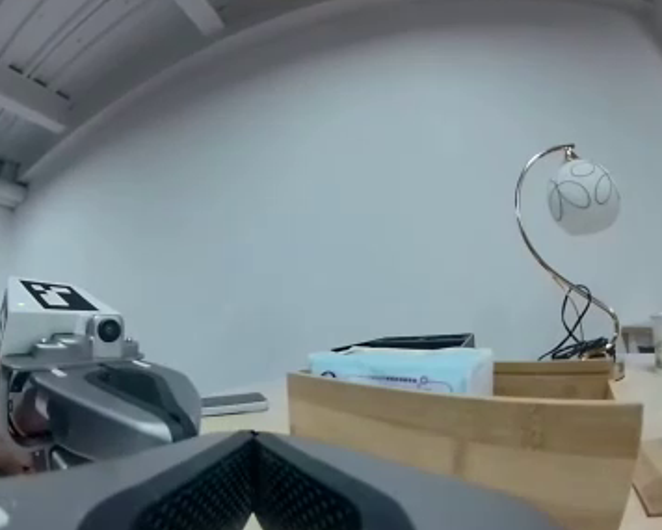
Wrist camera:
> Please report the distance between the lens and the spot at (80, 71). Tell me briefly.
151cm, roughly.
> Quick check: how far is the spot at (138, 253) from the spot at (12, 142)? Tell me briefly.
Looks like 260cm.
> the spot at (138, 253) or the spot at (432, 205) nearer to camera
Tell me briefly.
The spot at (432, 205) is the nearer one.
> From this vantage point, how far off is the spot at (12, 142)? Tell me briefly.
That's 171cm.
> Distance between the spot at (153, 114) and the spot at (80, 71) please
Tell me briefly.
Roughly 100cm in a straight line.
